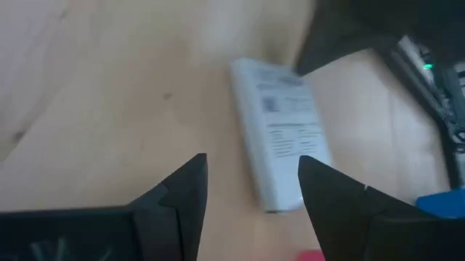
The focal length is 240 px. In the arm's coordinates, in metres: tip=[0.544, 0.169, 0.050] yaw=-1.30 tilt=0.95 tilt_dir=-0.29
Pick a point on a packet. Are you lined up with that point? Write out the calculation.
Packet: at (280, 146)
Going straight down, the gripper lands at: (202, 184)
Gap right in the image ~ 0.054 m
Gap up in the image ~ 0.032 m
Image right, in the arm's axes = (cos(yaw), sin(yaw)) = (cos(-1.30), sin(-1.30)) = (0.267, -0.964)
Image up, in the arm's axes = (-sin(yaw), cos(yaw)) = (0.964, 0.267)
Move = gap right * image right + gap up * image up = 0.054 * (0.267, -0.964) + 0.032 * (0.964, 0.267) = (0.045, -0.044) m
Goal = tip + move = (0.544, 0.169) + (0.045, -0.044) = (0.589, 0.125) m
Distance to move = sqrt(0.045**2 + (-0.044)**2) = 0.063 m
Lined up (within 0.02 m)? 0.063 >= 0.02, so no
